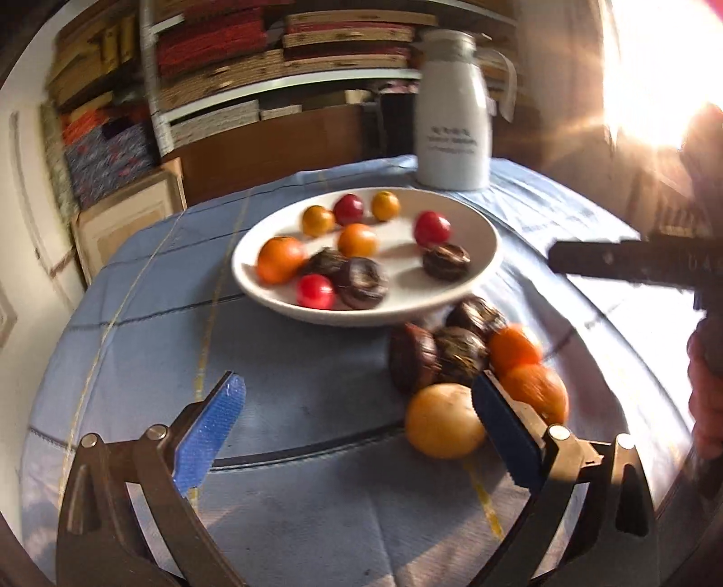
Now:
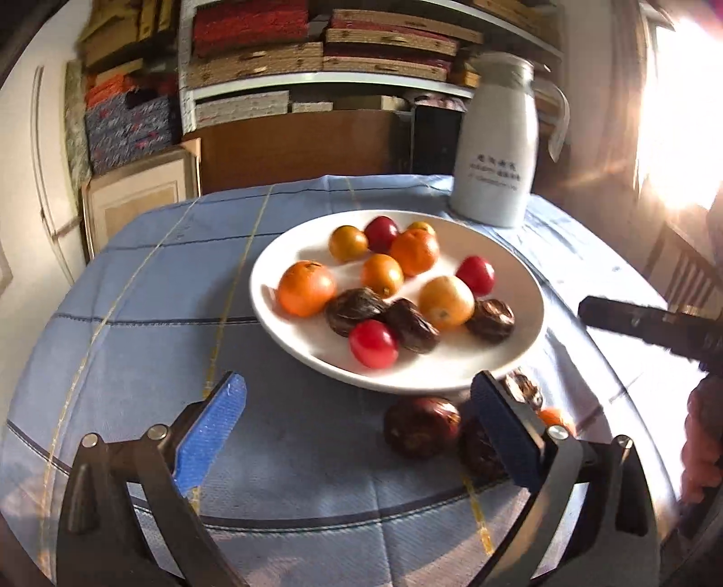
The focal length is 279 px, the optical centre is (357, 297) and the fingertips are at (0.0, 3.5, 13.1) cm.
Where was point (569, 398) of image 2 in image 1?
[539, 325]
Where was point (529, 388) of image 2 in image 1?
[490, 313]
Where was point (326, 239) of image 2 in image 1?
[297, 220]
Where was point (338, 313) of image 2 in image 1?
[307, 271]
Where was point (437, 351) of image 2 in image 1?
[399, 292]
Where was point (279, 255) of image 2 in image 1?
[256, 239]
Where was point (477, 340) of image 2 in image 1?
[435, 279]
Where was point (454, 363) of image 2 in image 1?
[415, 299]
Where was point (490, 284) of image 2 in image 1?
[446, 233]
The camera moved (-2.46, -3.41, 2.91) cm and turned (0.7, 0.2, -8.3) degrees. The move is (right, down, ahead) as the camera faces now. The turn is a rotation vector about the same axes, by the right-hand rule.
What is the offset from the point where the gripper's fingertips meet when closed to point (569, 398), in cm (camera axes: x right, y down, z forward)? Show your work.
Match in image 1: (539, 325)
Lens distortion: too large to triangulate
Depth ≈ 16.2 cm
Right of the camera ≈ 16.7 cm
Down from the camera ≈ 8.0 cm
From the fingertips = (right, down, depth) - fingertips = (16.7, 8.0, 16.2) - (0.0, 3.5, 13.1) = (16.7, 4.5, 3.1) cm
Would the fingertips close on that exact spot? no
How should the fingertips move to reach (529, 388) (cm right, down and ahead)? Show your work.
Match in image 1: (490, 313)
Lens distortion: too large to triangulate
Depth ≈ 15.4 cm
Right of the camera ≈ 11.6 cm
Down from the camera ≈ 6.1 cm
From the fingertips = (right, down, depth) - fingertips = (11.6, 6.1, 15.4) - (0.0, 3.5, 13.1) = (11.6, 2.6, 2.3) cm
Would the fingertips close on that exact spot? no
